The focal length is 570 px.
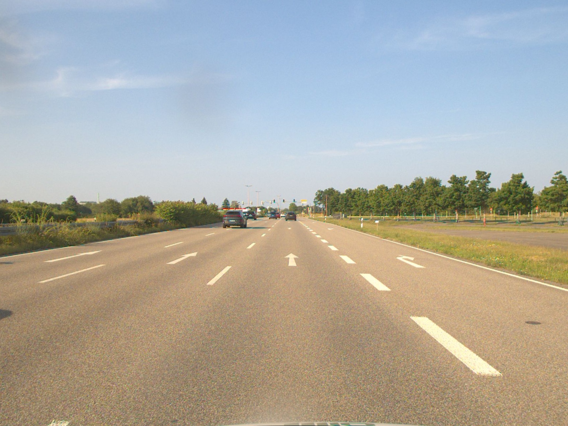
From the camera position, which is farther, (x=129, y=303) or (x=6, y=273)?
(x=6, y=273)

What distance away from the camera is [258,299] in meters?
10.2

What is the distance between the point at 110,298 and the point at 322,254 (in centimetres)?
1172

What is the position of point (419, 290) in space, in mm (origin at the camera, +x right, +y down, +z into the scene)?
(2686, 1471, 11325)

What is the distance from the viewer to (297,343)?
680 centimetres

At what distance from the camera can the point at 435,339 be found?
7055mm

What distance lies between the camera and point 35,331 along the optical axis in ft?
24.1

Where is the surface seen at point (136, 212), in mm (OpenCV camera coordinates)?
(-10836, -46, 42563)

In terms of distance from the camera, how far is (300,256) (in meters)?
19.9

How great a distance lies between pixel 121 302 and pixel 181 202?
45708 millimetres

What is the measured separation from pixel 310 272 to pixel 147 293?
16.7 feet

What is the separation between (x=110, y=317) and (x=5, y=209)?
5617 cm

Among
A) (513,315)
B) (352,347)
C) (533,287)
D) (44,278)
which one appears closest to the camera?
(352,347)

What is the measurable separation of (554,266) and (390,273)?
4729mm

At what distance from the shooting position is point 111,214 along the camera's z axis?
112 ft

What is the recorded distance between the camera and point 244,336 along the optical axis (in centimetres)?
713

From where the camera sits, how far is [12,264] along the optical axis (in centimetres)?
1604

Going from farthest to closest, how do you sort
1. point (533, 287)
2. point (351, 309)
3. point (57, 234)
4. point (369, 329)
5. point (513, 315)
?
point (57, 234) > point (533, 287) > point (351, 309) > point (513, 315) > point (369, 329)

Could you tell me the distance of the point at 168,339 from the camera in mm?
6894

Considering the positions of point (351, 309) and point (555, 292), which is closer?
point (351, 309)

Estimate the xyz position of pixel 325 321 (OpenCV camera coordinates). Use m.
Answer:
(0.59, 1.47, 8.18)

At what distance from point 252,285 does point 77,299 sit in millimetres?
3529

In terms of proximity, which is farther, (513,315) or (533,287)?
(533,287)
